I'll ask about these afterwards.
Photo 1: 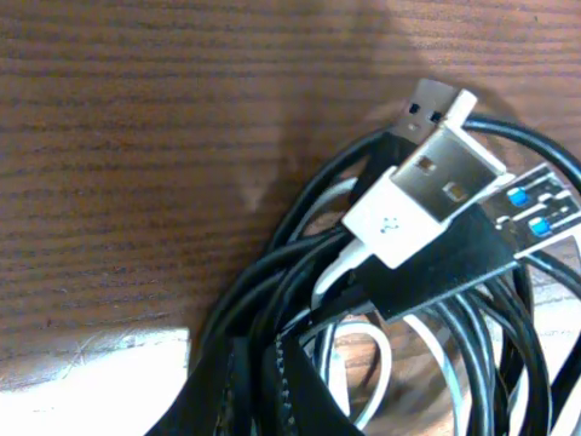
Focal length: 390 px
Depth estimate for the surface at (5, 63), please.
7.1 cm

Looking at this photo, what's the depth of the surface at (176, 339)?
10.0 cm

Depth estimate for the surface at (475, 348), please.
10.6 cm

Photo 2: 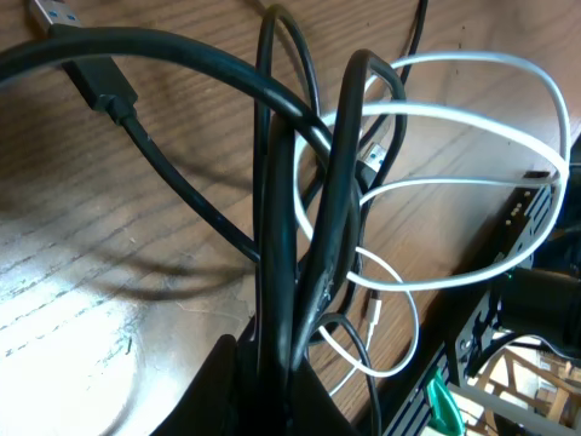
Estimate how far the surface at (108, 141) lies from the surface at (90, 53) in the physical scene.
5.0 cm

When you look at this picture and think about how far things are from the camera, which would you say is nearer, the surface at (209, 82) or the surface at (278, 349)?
the surface at (278, 349)

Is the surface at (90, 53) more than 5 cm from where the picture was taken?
yes

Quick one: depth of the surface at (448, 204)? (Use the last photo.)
35.7 cm

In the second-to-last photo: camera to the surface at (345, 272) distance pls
9.5 cm

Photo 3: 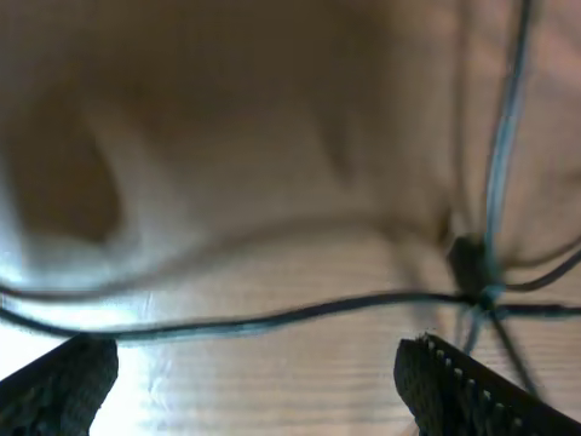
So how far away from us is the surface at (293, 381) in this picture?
16.0 cm

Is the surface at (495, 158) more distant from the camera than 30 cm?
no

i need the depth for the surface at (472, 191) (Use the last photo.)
16.8 cm

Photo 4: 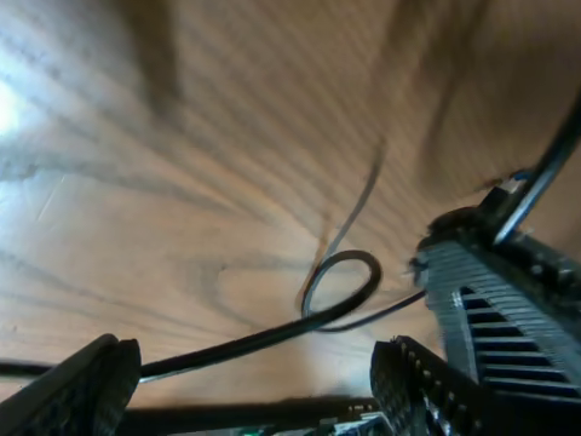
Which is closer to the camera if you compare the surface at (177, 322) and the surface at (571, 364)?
the surface at (571, 364)

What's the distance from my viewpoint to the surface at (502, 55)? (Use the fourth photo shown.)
15.0 cm

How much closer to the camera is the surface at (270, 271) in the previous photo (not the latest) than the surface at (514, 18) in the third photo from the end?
26.7 cm

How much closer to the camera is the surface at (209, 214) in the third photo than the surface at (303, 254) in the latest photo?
8.1 cm

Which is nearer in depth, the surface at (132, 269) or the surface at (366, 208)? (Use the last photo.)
the surface at (132, 269)

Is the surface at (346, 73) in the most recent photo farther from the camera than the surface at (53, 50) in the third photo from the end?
yes

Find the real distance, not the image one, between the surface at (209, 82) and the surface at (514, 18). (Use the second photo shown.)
38.1 cm

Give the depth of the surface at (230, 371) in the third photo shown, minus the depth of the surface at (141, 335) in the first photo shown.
4.9 cm

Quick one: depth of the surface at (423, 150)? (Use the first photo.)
7.6 cm

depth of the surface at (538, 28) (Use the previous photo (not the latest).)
15.7 cm

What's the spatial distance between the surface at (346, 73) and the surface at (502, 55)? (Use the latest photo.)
6.4 cm

